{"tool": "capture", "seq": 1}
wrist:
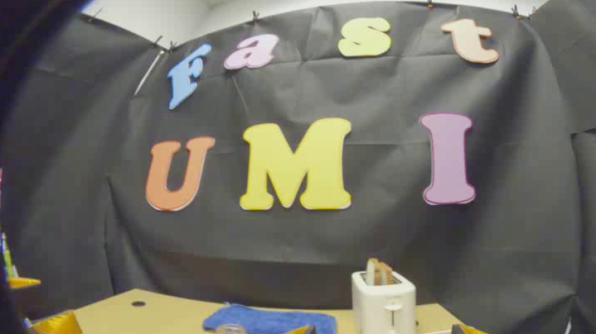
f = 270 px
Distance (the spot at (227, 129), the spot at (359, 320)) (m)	0.819
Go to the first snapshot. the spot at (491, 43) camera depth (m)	0.682
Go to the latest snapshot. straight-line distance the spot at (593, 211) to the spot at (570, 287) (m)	0.260
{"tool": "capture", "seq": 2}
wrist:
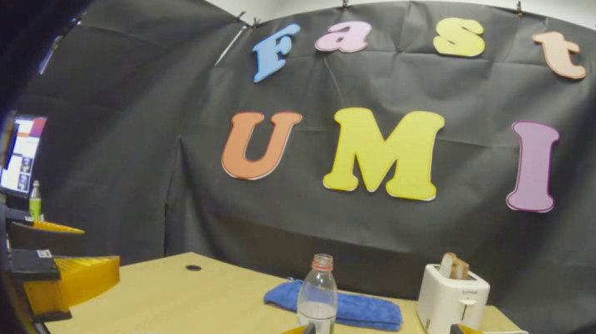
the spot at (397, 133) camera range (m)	0.782
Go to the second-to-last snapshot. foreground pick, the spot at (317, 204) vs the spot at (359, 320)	spot at (359, 320)
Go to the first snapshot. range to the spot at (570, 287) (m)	0.341
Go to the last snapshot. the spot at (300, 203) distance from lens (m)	0.859
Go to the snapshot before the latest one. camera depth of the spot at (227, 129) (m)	0.958
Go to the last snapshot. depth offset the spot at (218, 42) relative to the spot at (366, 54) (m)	0.389
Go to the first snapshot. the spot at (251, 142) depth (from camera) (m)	0.897
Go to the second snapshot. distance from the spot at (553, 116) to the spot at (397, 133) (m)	0.520
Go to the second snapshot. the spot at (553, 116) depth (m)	0.518
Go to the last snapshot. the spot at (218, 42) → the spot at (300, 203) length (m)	1.178
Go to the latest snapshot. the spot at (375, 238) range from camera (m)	0.725
